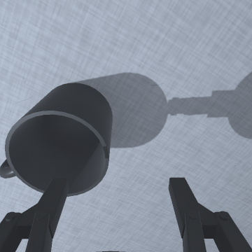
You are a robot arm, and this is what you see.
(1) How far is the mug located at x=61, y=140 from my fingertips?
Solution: 13.4 centimeters
